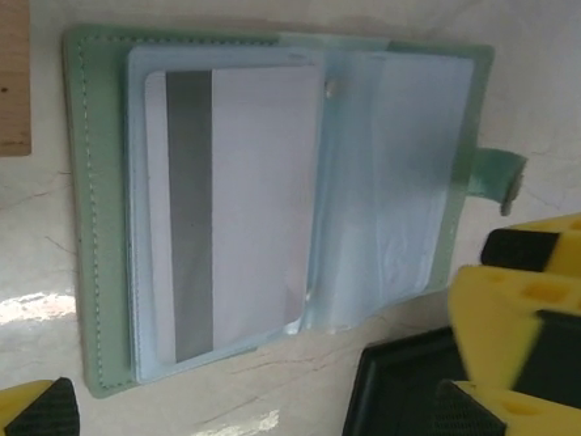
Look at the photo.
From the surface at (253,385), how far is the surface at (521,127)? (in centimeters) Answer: Close to 16.6 cm.
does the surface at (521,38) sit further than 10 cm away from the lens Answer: yes
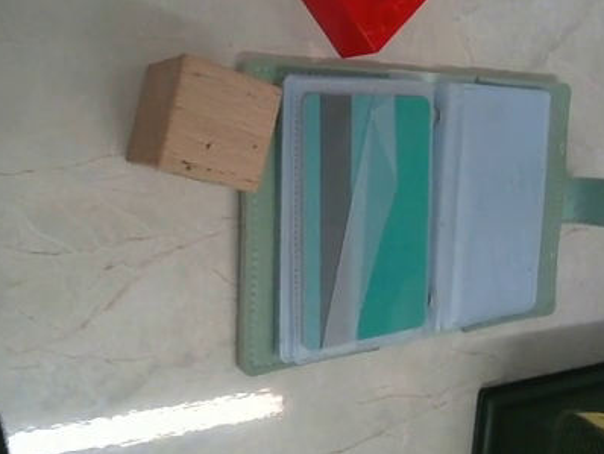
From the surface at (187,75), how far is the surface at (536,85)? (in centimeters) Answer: Close to 16.9 cm.
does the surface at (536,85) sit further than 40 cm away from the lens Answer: no
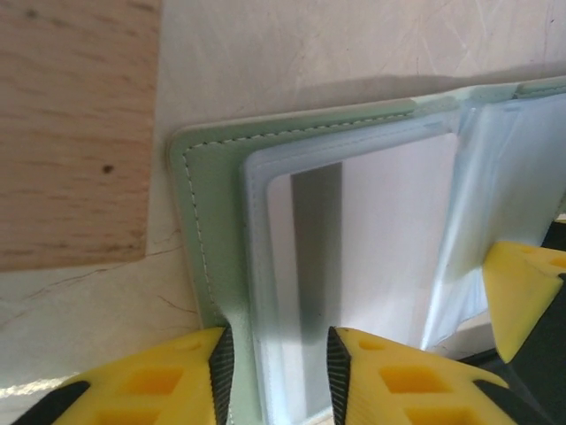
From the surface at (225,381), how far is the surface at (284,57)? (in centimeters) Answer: Close to 7.3 cm.
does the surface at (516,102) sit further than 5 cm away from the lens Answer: yes
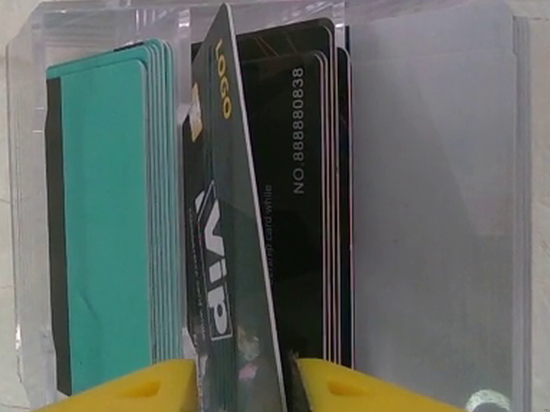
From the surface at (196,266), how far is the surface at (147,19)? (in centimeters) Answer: Close to 5.6 cm.
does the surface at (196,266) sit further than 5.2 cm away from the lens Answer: yes
